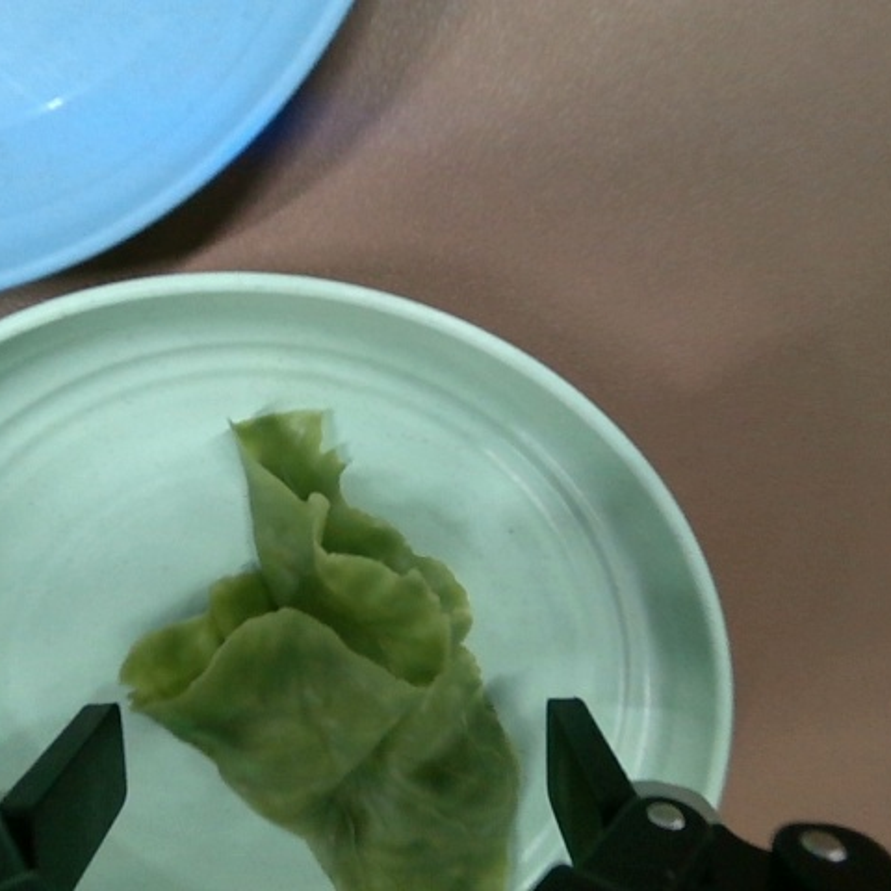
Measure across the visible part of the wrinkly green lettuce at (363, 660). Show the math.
True span ≈ 6.0 cm
Endpoints: (220, 772), (460, 585)
Span in pixels = √((460 - 220)² + (772 - 585)²) = 304 px
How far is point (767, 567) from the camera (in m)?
0.168
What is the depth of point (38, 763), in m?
0.123
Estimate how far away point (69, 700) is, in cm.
16.1
